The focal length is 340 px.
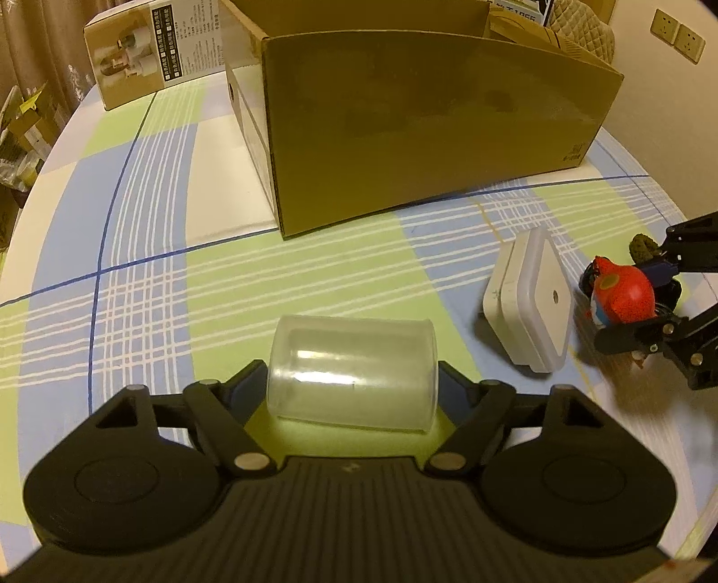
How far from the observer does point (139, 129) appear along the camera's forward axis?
0.283 metres

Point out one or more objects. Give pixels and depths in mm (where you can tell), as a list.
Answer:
- clear plastic cup [352, 372]
- printed product box [152, 54]: 286 mm
- open cardboard box [430, 120]: 173 mm
- white square night light [531, 300]: 136 mm

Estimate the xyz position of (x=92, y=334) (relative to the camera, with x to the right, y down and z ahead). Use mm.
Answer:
(-162, 32, 163)

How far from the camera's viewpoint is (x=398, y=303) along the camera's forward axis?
7.58 inches

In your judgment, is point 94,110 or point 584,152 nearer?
point 584,152

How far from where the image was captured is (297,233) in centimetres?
21.6

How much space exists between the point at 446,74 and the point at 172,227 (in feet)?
0.661

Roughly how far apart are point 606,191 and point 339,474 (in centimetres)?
39.4

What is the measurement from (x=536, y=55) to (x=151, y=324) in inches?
11.35

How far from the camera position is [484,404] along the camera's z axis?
83mm

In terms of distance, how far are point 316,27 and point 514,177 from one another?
0.805ft

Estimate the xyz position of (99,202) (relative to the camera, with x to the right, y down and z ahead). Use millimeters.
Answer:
(-216, -70, 223)

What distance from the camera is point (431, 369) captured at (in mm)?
132

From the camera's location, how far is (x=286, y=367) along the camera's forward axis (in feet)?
0.434

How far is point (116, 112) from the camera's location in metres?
0.306

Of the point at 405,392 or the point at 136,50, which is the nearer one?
the point at 405,392

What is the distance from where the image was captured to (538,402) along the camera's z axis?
83 millimetres

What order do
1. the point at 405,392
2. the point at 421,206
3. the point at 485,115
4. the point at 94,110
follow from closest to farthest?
the point at 405,392, the point at 485,115, the point at 421,206, the point at 94,110
